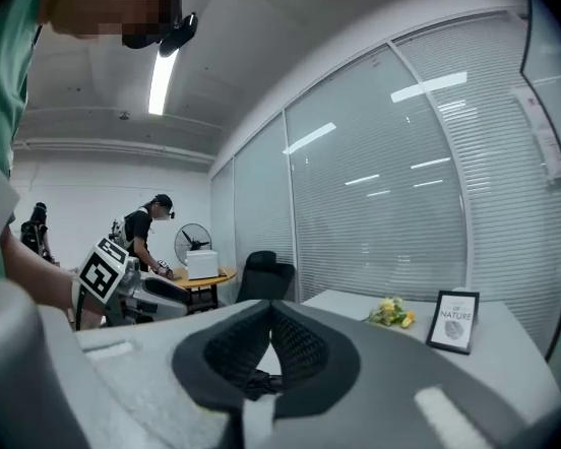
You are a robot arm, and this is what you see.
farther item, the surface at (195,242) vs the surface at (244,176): the surface at (195,242)
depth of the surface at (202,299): 227 cm
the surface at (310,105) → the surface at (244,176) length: 115 cm
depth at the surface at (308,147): 116 cm
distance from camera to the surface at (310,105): 113 cm
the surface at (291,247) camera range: 128 cm
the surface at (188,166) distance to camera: 280 cm
